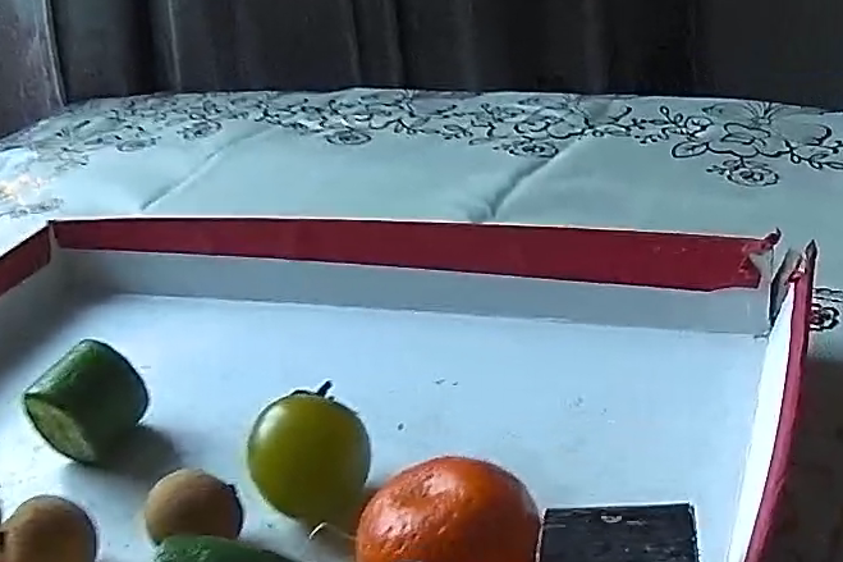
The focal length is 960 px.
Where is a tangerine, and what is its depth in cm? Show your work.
Position in the image: (463, 519)
Edge pixels: (356, 549), (536, 549)
Size in pixels = 536 − 356 = 180 px
Actual size ≈ 4.2 cm
Distance from the camera = focal length × actual size ÷ size in pixels = 960 × 4.2 ÷ 180 = 22.4 cm
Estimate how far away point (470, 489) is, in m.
0.214
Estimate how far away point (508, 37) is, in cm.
109.2
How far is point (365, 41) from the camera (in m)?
0.948
